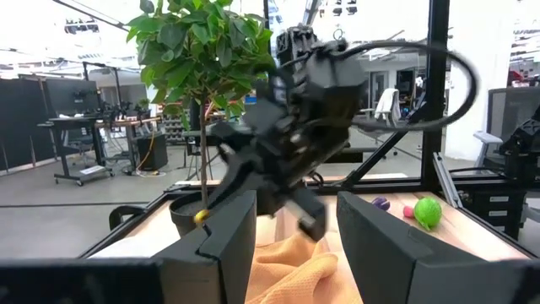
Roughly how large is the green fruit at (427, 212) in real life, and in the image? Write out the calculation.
True size ≈ 5.6 cm
Edges: (418, 222), (437, 202)
Size in the image = √((437 - 418)² + (222 - 202)²) = 28 px
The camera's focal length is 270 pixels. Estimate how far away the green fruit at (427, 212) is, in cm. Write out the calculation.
Distance from the camera = focal length × true size / size in the image = 270 × 5.6 / 28 = 54.0 cm
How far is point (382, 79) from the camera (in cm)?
456.0
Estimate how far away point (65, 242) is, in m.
2.164
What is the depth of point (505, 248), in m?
0.473
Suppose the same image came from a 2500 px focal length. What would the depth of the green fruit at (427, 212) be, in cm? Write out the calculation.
Distance from the camera = focal length × true size / size in the image = 2500 × 5.6 / 28 = 500.0 cm
